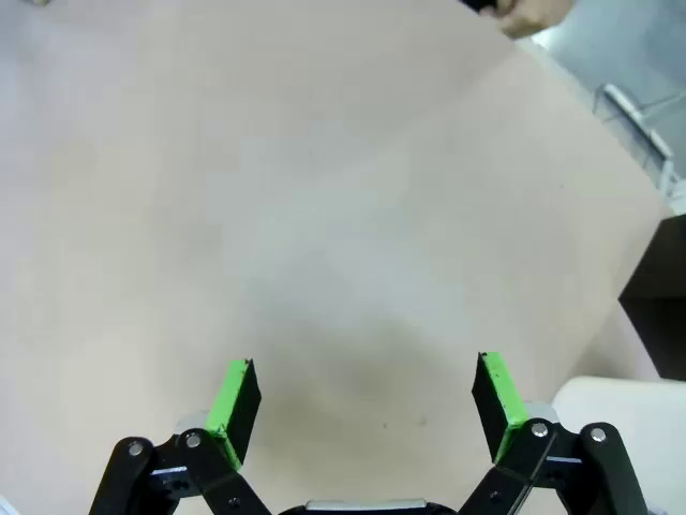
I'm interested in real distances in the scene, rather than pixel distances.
Operator: Any idea how far point [464, 75] is from point [354, 60]? Roughly is fine.
Robot: 90mm
Operator: What distance separates point [464, 75] from the camera? Roughly is fine.
Robot: 278mm
Operator: What's the as-the-crow-flies distance from point [573, 41] to point [278, 358]? Roughly is fine.
Robot: 1861mm
